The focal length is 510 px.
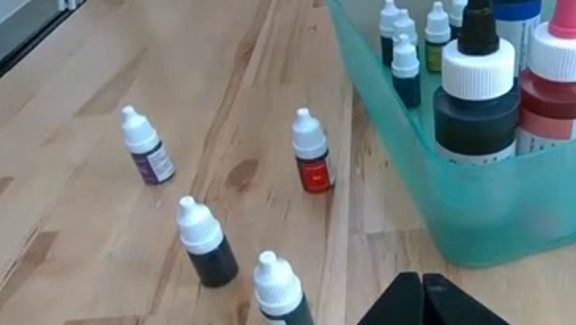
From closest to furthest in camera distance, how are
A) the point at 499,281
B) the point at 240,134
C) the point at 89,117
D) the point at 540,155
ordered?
the point at 540,155 → the point at 499,281 → the point at 240,134 → the point at 89,117

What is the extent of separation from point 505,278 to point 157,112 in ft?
0.930

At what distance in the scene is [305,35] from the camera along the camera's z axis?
472 mm

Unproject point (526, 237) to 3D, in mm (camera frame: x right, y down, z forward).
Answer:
(104, 32, 211)

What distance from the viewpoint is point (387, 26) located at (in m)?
0.350

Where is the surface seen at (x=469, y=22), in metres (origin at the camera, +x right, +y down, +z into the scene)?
(0.065, -0.050, 0.180)

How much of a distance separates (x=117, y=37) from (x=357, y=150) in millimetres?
322

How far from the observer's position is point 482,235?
0.205 metres

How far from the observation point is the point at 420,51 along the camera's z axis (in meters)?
0.387

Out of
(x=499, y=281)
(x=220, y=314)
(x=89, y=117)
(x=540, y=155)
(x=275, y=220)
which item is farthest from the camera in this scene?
(x=89, y=117)

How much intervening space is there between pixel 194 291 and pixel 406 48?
7.88 inches

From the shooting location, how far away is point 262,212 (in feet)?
0.950

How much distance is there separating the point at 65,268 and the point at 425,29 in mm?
286

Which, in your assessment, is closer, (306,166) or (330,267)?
(330,267)

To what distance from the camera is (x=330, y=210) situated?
27.9 cm

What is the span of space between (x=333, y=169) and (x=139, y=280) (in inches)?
4.69

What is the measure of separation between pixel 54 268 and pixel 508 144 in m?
0.237

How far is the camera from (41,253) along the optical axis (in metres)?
0.302

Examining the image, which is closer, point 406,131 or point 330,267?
point 406,131

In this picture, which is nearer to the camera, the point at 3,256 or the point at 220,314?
the point at 220,314

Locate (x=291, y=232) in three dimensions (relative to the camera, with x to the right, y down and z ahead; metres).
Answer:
(0.003, 0.037, 0.271)

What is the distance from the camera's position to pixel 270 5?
0.544 m

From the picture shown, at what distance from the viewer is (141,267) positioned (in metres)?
0.275
